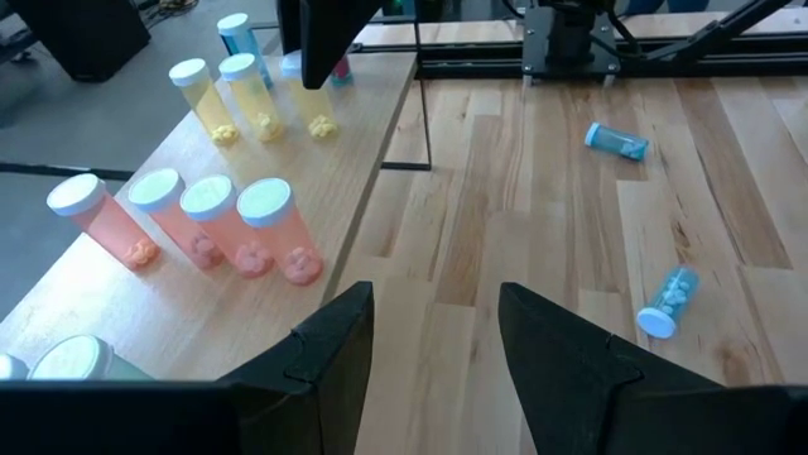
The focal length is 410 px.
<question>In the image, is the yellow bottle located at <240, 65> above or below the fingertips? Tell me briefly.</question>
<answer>The yellow bottle located at <240, 65> appears above the fingertips in the image.</answer>
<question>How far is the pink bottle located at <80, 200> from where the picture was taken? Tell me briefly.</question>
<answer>213 mm, roughly.</answer>
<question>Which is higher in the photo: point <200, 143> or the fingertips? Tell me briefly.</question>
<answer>Point <200, 143> is higher in the photo.</answer>
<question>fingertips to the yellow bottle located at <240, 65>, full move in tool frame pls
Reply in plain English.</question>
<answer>Should be 127 mm to the left, 67 mm up and 209 mm forward.</answer>
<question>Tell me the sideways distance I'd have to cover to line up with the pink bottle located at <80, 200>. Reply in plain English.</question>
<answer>Roughly 182 mm to the left for the pink bottle located at <80, 200>.</answer>
